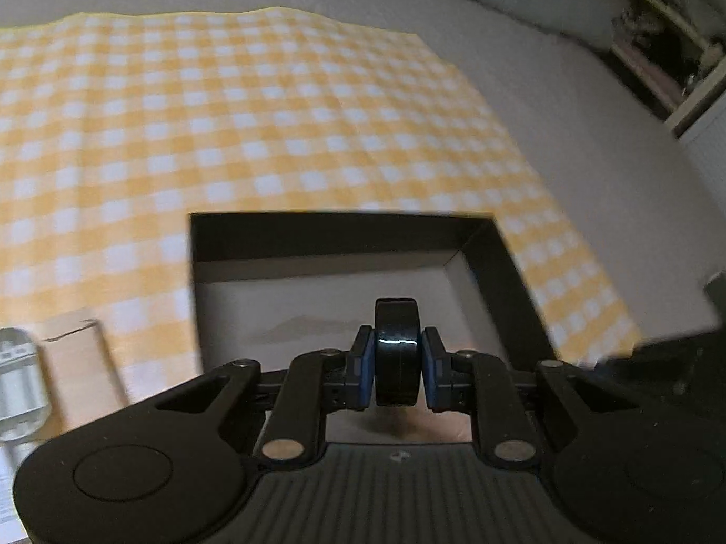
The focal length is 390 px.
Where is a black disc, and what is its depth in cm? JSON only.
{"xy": [396, 347], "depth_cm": 13.1}
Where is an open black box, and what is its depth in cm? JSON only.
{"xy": [342, 232], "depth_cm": 22.5}
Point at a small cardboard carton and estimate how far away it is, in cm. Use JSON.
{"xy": [82, 366], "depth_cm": 14.1}
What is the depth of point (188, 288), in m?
0.211
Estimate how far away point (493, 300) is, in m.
0.264
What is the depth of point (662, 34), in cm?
111.6
